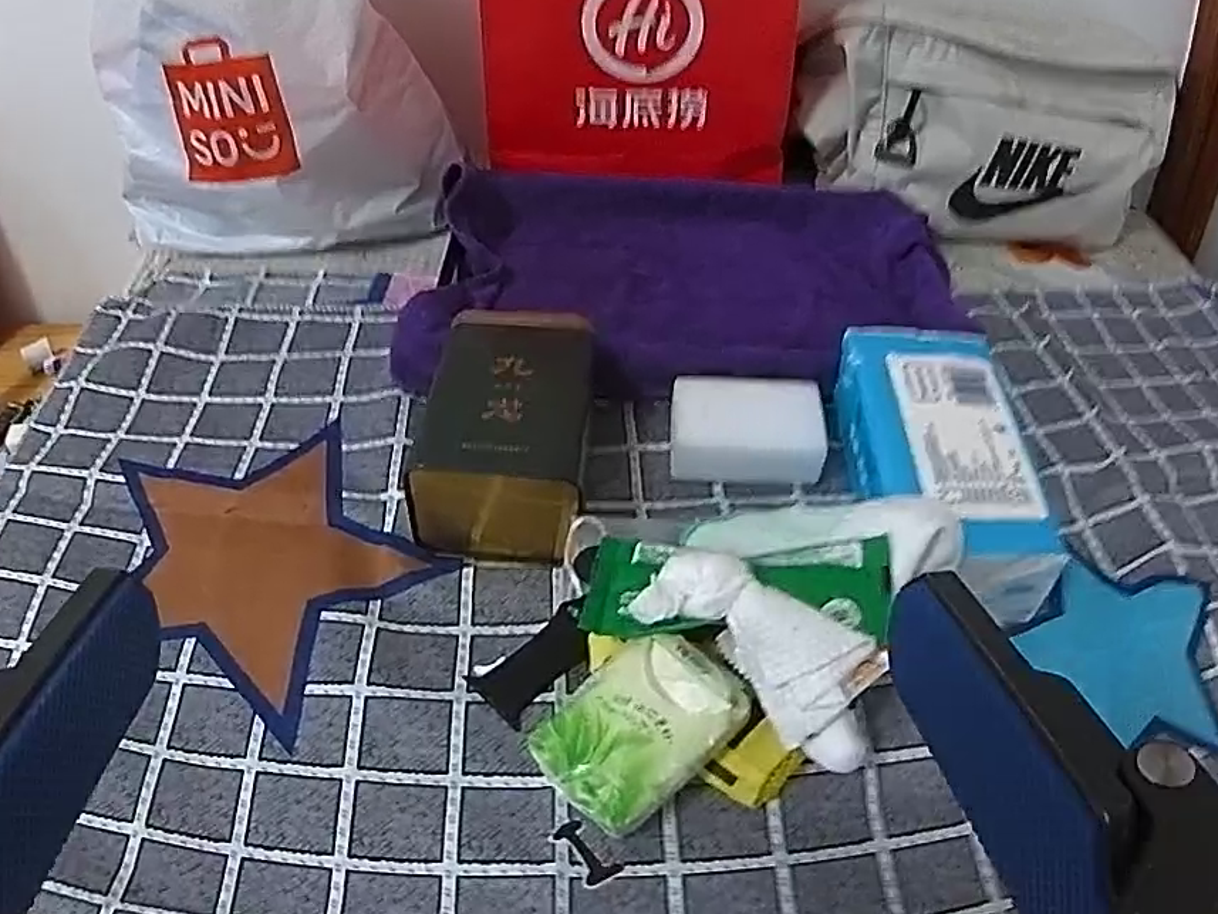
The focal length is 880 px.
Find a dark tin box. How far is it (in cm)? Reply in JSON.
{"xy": [505, 435], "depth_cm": 39.5}
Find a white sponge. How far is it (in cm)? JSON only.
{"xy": [748, 428], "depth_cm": 44.1}
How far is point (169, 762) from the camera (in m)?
0.317
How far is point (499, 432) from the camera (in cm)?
39.7
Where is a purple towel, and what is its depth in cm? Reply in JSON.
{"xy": [682, 266], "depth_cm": 60.9}
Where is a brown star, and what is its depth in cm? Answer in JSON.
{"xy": [270, 562], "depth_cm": 40.7}
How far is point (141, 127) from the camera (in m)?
0.565
